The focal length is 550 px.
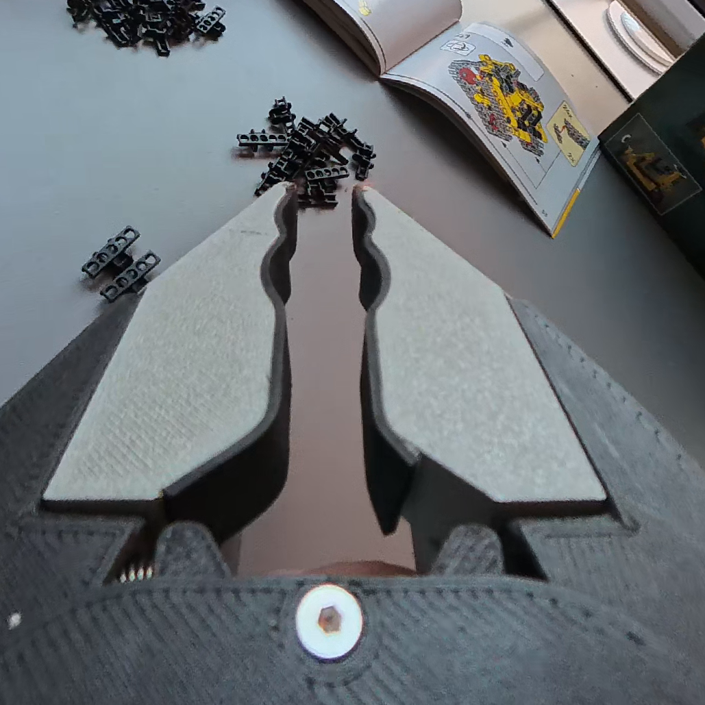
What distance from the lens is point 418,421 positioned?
0.077 metres

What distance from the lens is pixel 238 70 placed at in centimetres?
21.9

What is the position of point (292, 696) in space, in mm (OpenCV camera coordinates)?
(-5, 27, 52)

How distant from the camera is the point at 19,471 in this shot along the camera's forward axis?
0.069 meters

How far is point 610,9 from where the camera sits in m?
0.403

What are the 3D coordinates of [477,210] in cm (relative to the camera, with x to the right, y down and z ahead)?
(5.9, -6.9, 25.6)

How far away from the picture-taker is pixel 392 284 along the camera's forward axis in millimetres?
98

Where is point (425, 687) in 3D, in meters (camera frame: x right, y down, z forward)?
(0.006, 0.027, 0.053)

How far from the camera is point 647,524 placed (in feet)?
0.224

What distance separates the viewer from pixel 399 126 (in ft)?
0.830

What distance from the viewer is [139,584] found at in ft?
0.187

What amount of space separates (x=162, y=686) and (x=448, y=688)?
2.4 centimetres

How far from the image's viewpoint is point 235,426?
75mm
